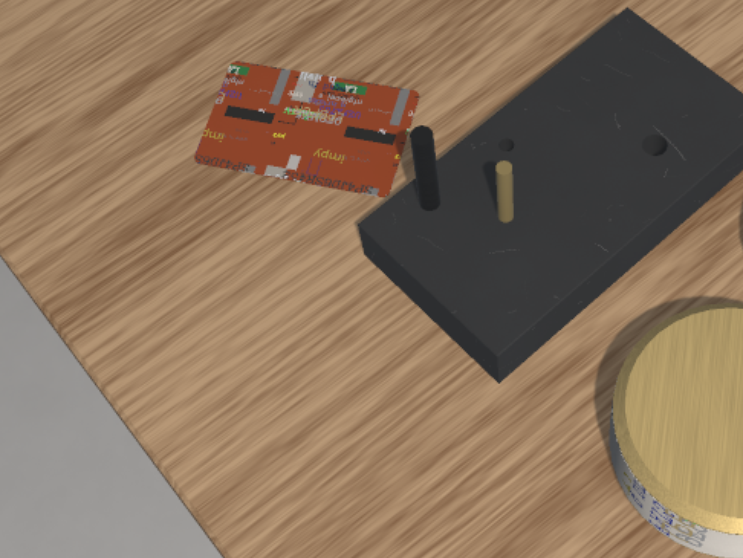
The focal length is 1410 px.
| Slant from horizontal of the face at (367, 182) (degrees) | 0 |
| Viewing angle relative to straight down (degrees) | 29 |
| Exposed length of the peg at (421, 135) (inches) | 2 |
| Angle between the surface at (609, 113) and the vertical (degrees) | 90 |
